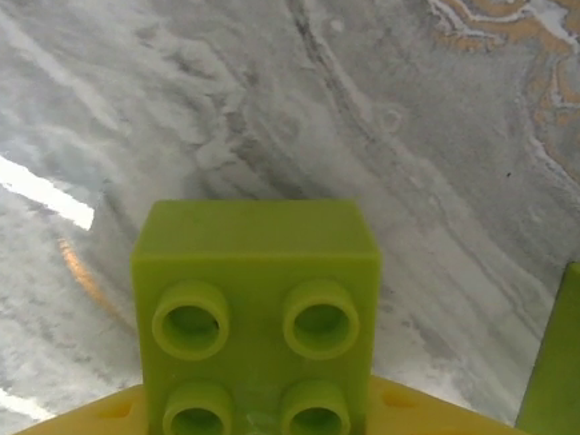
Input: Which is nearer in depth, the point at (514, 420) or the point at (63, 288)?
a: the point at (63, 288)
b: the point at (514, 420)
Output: a
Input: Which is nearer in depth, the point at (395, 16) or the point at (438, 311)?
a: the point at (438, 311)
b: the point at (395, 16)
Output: b
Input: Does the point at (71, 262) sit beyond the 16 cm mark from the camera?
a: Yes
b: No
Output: b
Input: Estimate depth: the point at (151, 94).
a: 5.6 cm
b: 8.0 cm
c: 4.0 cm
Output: b
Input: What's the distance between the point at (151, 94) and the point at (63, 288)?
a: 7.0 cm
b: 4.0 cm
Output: b
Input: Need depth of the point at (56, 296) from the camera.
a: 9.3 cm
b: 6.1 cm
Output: a
